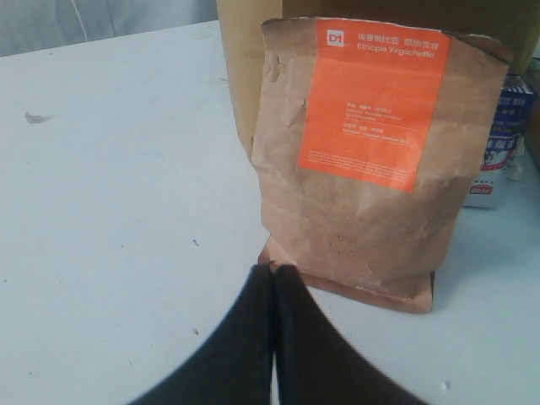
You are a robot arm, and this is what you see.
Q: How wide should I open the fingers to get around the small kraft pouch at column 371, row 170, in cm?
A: 11.8 cm
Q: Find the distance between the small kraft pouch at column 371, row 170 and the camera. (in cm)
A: 22.3 cm
